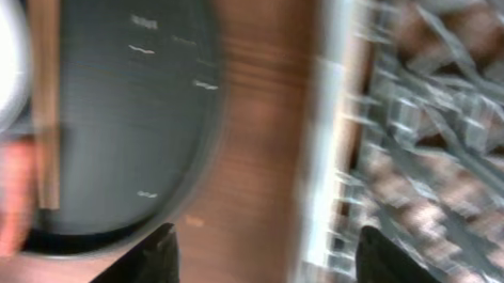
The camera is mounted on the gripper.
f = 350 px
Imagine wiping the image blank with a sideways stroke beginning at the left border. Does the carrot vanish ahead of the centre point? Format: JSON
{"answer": "yes"}
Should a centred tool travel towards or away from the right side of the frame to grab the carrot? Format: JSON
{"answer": "away from"}
